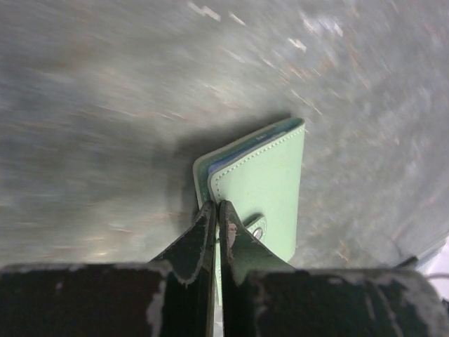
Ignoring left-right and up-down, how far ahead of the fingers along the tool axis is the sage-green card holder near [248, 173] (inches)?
0.7 inches

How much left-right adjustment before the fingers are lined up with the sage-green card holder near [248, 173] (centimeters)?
Right 1.6 centimeters

